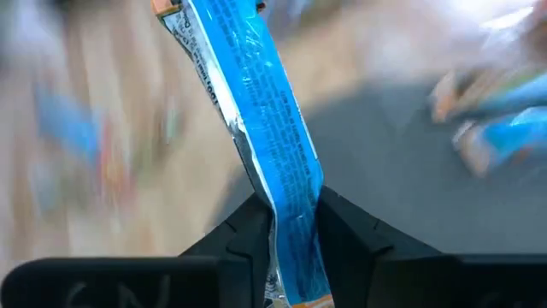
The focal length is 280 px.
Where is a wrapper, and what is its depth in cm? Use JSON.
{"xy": [498, 140], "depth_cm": 19.8}
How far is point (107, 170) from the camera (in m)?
0.295
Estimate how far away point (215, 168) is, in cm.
26.8
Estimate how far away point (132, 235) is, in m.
0.260
